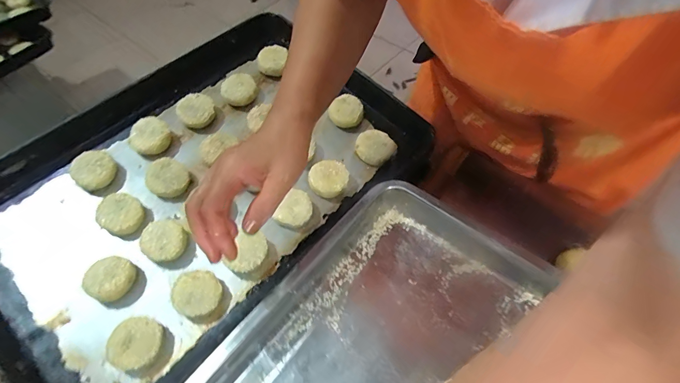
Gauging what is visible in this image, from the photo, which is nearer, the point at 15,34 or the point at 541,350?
the point at 541,350

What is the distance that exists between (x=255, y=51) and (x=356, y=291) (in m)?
0.50

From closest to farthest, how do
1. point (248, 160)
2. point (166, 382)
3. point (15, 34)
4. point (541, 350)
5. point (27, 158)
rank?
1. point (541, 350)
2. point (248, 160)
3. point (166, 382)
4. point (27, 158)
5. point (15, 34)

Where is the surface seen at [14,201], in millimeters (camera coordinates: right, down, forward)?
(-448, 13, 514)

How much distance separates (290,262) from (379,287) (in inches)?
5.37

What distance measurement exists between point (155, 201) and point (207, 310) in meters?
0.18

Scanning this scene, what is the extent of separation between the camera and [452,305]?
42.0 cm

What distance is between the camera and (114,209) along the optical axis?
0.50 m

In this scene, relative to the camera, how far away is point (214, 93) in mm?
617

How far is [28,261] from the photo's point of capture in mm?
494

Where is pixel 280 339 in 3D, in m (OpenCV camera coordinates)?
(-0.064, 0.159, 0.401)

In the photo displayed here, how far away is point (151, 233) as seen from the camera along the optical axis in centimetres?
49.7

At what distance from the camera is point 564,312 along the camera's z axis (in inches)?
9.68

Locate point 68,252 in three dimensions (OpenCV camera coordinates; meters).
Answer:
(-0.368, 0.082, 0.506)

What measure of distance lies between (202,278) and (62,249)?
21.0 centimetres

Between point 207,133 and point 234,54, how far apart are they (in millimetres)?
172

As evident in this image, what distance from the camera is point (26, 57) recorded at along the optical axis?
1.02m

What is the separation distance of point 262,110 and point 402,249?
12.59 inches

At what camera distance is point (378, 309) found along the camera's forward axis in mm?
424

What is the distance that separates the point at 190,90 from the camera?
0.63 metres

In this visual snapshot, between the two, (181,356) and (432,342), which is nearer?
(432,342)

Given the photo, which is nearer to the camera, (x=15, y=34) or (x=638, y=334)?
(x=638, y=334)

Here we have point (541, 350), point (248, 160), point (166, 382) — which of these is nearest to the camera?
point (541, 350)
